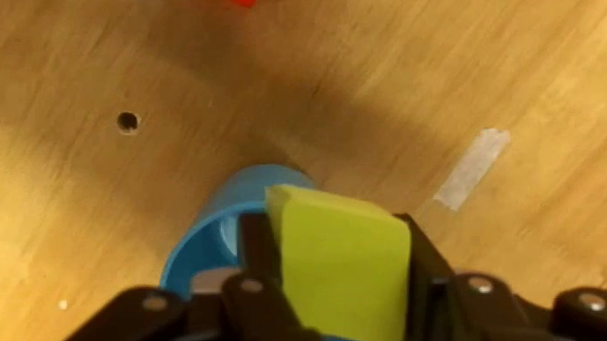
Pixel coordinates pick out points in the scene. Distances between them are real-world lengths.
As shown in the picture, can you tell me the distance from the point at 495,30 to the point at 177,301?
0.670 feet

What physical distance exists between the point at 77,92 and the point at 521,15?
186mm

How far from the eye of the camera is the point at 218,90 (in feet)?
0.913

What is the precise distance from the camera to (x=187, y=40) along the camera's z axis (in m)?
0.272

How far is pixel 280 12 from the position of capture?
0.270 m

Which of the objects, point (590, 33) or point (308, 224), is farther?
point (590, 33)

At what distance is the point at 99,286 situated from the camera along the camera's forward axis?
0.302m

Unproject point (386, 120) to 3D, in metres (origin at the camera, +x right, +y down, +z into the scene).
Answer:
(0.034, -0.021, 0.285)

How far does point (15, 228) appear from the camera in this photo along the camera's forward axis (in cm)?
29.1

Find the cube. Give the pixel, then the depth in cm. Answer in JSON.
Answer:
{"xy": [347, 269], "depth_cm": 14.6}

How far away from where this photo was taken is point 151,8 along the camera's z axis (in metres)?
0.267

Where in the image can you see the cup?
(259, 183)

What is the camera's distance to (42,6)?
0.868ft

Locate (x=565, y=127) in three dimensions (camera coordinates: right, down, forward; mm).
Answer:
(108, -17, 289)

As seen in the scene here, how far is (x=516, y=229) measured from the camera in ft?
0.987

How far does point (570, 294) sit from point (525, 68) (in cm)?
16.9

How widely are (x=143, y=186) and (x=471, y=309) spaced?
19.7cm

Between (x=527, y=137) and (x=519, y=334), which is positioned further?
(x=527, y=137)

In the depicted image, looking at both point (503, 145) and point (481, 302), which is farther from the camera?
point (503, 145)
